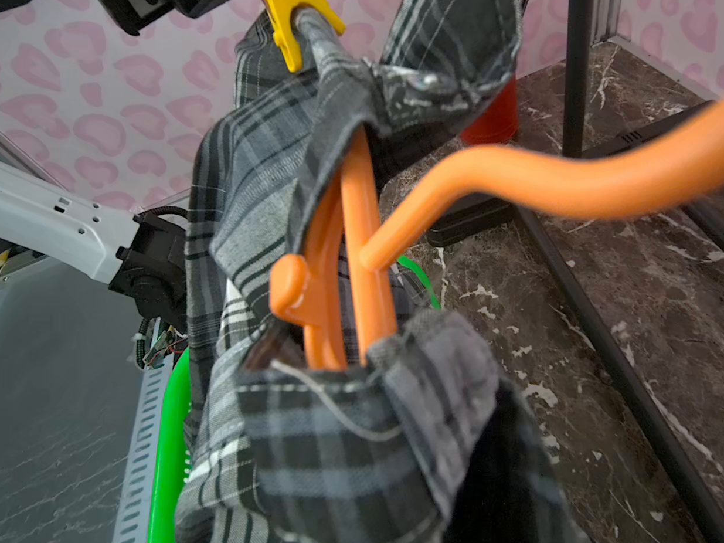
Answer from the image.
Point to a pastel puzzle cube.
pastel puzzle cube not visible
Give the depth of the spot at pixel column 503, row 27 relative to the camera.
roughly 8.3cm
